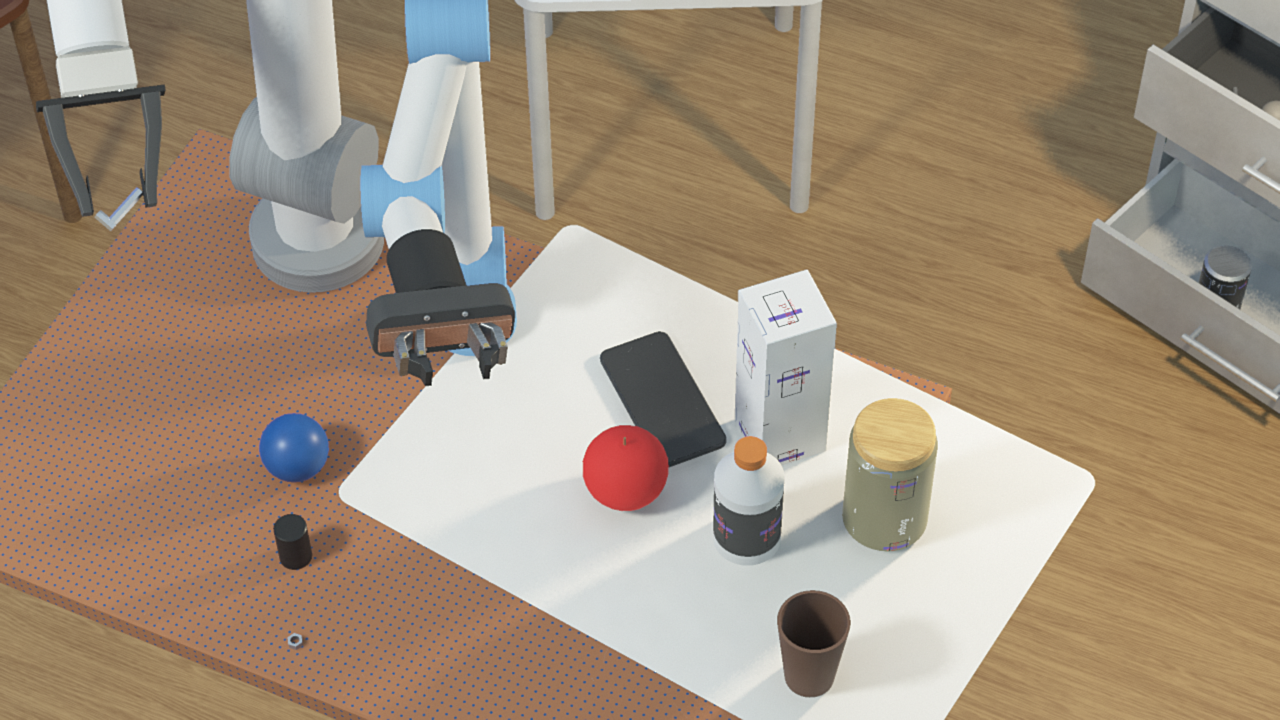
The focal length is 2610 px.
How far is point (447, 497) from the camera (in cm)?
252.3
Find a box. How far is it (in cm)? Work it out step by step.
Position in the image: (785, 366)
Endpoints: (736, 365), (832, 368)
Apparent size = √((832 - 736)² + (368 - 365)²) = 96 px
Actual size ≈ 9.6 cm
Depth = focal length · actual size / apparent size = 2610 · 9.6 / 96 = 261.0 cm
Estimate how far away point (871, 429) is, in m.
2.389
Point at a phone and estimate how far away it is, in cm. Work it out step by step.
Position in the image: (663, 396)
Endpoints: (630, 417), (694, 380)
Apparent size = √((694 - 630)² + (417 - 380)²) = 74 px
Actual size ≈ 7.6 cm
Depth = focal length · actual size / apparent size = 2610 · 7.6 / 74 = 268.1 cm
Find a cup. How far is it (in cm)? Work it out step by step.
Position in the image: (812, 640)
Endpoints: (814, 590), (814, 696)
Apparent size = 696 - 590 = 106 px
Actual size ≈ 10.0 cm
Depth = focal length · actual size / apparent size = 2610 · 10.0 / 106 = 246.2 cm
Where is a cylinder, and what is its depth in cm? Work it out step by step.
Position in the image: (292, 541)
Endpoints: (287, 514), (298, 569)
Apparent size = √((298 - 287)² + (569 - 514)²) = 56 px
Actual size ≈ 5.5 cm
Depth = focal length · actual size / apparent size = 2610 · 5.5 / 56 = 256.3 cm
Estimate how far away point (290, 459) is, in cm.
248.8
